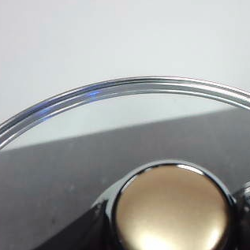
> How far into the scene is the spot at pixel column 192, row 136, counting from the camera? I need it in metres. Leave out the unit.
0.798
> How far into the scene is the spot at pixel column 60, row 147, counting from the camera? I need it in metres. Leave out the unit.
0.856
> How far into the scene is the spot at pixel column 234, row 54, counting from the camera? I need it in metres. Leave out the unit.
0.821
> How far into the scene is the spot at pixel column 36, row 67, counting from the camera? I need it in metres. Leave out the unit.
0.794
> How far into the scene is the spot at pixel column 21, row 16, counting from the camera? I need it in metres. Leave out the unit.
0.734
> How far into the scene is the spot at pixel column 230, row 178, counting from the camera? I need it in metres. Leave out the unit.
0.660
